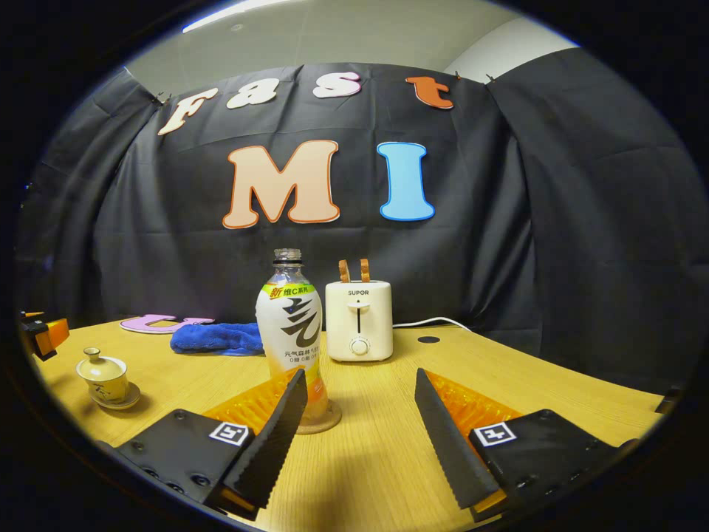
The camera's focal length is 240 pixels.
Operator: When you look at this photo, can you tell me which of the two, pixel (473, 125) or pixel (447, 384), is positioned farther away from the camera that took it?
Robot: pixel (473, 125)
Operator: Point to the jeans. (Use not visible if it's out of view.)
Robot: not visible
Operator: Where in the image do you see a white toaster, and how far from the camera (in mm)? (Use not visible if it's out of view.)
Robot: (359, 318), 425 mm
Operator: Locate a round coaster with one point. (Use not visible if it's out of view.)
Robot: (321, 423)
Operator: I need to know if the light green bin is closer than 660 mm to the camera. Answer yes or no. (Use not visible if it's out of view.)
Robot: not visible
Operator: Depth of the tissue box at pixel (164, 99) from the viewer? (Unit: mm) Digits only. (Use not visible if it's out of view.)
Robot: not visible
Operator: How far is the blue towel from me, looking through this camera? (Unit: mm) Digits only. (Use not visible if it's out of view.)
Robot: 438
